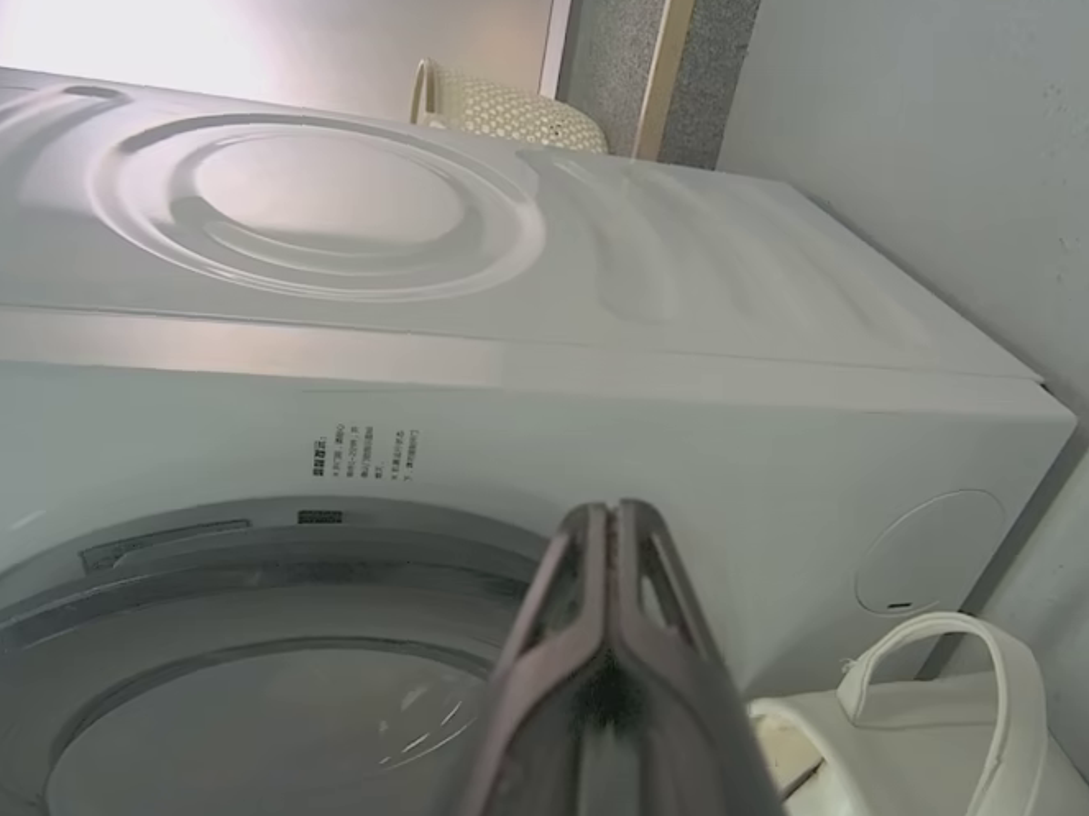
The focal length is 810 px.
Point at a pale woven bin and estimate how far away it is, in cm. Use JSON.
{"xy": [460, 102], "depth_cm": 99.3}
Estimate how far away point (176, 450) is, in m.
0.368
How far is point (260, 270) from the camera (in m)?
0.401
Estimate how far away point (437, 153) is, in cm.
61.7
